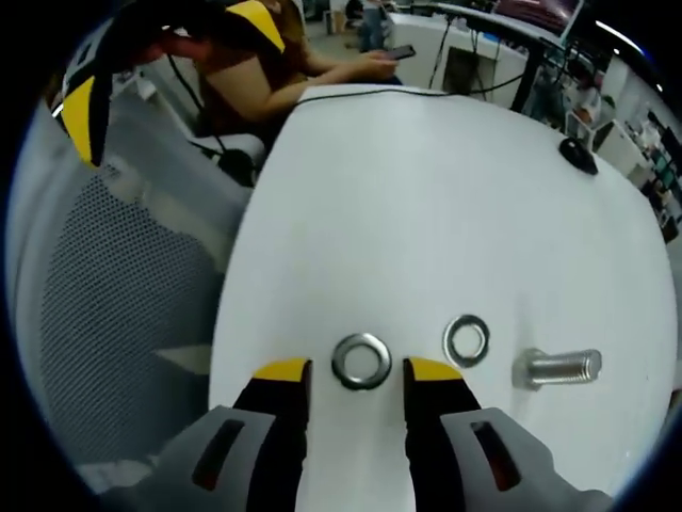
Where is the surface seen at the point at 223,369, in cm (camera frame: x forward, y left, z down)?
(12.9, 8.9, 7.7)

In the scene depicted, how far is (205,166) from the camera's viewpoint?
150 mm

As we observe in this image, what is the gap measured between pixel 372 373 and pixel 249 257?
121mm

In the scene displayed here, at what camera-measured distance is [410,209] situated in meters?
0.172

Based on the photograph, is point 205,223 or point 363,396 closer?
point 363,396

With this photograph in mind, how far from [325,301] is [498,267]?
0.132m

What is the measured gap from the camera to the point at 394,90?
0.254 m

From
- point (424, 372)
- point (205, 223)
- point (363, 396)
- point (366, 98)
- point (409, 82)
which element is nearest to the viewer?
point (424, 372)

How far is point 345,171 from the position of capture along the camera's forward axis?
0.193 m

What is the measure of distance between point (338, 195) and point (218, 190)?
0.106 meters

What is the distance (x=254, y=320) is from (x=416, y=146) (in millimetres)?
216

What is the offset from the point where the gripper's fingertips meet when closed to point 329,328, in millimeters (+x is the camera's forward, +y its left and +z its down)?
(13, 16, -19)

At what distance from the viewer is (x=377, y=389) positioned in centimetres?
12.1

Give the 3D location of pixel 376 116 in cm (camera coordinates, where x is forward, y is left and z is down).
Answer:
(23.1, -3.3, -17.2)

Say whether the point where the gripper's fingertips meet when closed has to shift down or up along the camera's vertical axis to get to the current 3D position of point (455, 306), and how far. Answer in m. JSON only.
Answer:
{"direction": "up", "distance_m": 0.031}

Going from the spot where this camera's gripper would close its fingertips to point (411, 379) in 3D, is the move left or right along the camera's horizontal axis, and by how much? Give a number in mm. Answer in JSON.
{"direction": "right", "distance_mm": 22}

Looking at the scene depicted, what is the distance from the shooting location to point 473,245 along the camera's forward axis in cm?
15.6

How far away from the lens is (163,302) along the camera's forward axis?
5.07 inches

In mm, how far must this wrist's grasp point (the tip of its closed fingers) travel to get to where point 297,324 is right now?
45

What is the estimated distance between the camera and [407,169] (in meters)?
0.191

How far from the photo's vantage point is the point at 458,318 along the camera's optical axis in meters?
0.135

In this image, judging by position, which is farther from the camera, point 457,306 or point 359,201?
point 359,201

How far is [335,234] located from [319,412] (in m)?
0.124

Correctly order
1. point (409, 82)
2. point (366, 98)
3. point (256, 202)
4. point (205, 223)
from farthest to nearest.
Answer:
point (409, 82), point (366, 98), point (256, 202), point (205, 223)

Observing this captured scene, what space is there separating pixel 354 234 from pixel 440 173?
104 mm

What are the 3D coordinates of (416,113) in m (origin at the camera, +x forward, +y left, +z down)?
(0.233, -0.085, -0.185)

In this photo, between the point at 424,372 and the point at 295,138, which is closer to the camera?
the point at 424,372
